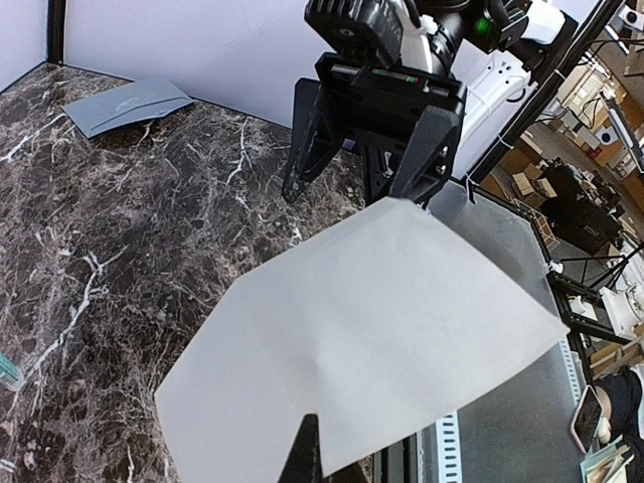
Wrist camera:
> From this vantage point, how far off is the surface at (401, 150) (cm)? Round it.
24 cm
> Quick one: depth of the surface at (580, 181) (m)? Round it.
2.71 m
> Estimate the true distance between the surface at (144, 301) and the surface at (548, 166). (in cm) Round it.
385 cm
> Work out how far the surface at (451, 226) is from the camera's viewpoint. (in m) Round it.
0.63 m
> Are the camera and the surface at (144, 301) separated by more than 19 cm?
Yes
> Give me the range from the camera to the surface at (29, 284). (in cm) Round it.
28 cm
